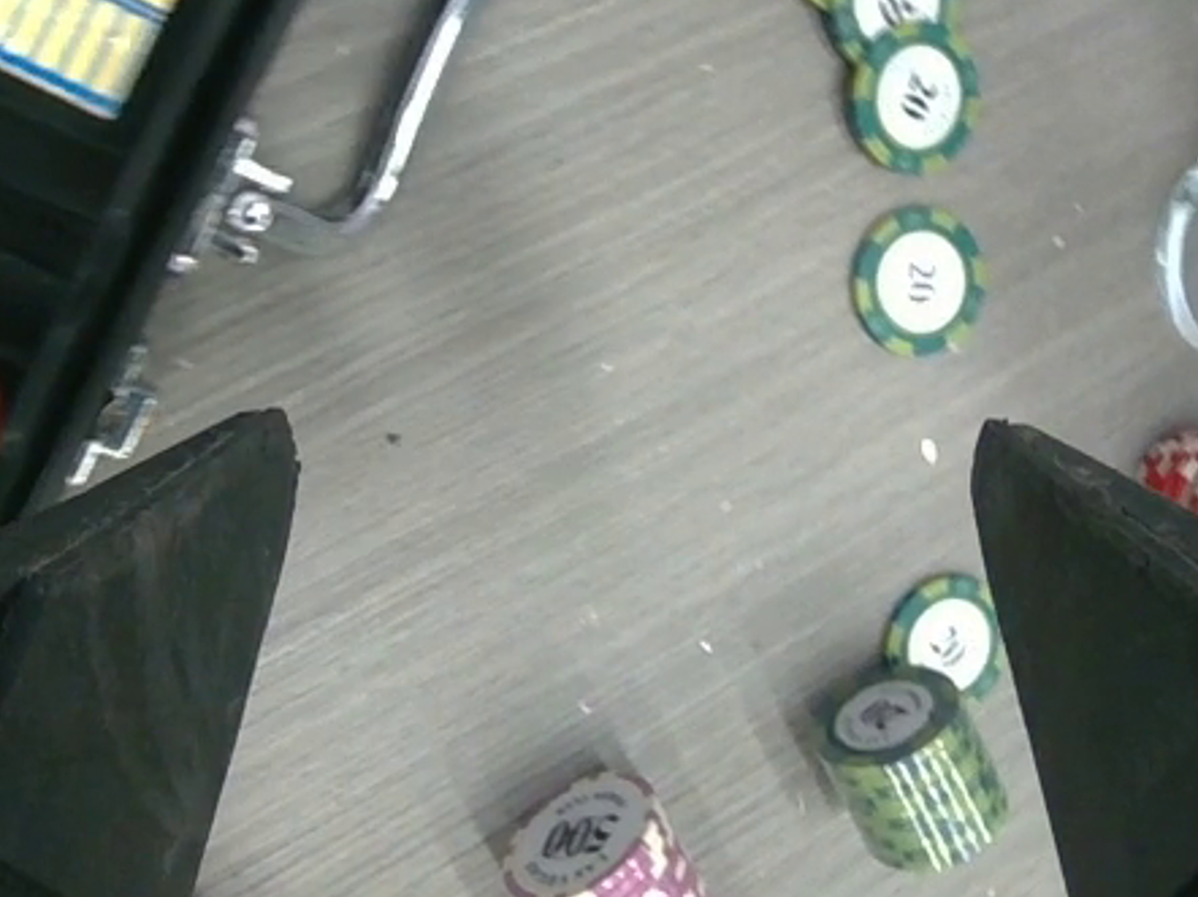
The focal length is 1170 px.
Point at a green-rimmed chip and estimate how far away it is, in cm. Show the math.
Location: (917, 275)
Opposite edges: (918, 207), (918, 356)
Size in the image = 356 − 207 = 149 px
Physical size ≈ 4.0 cm
Depth = focal length × physical size / size in the image = 1170 × 4.0 / 149 = 31.4 cm
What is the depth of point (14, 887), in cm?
8.4
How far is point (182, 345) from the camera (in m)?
0.255
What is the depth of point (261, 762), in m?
0.267
